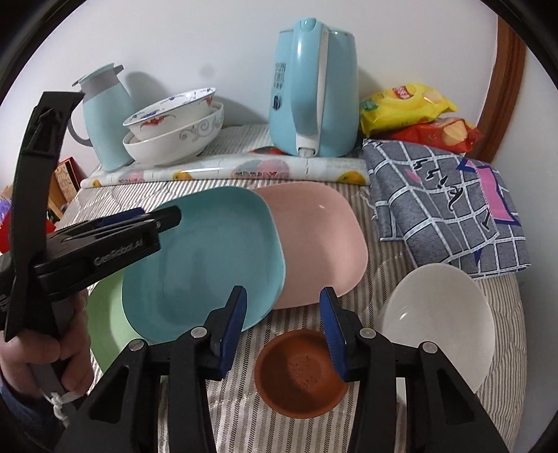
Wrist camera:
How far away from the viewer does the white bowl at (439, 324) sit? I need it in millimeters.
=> Approx. 153 mm
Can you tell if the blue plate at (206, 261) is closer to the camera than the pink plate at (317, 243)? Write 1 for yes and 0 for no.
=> 1
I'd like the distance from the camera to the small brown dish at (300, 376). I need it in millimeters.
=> Approx. 153 mm
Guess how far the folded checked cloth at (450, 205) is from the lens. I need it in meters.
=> Approx. 0.207 m
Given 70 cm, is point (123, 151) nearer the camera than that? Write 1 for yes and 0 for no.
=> 1
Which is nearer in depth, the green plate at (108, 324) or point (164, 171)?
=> The green plate at (108, 324)
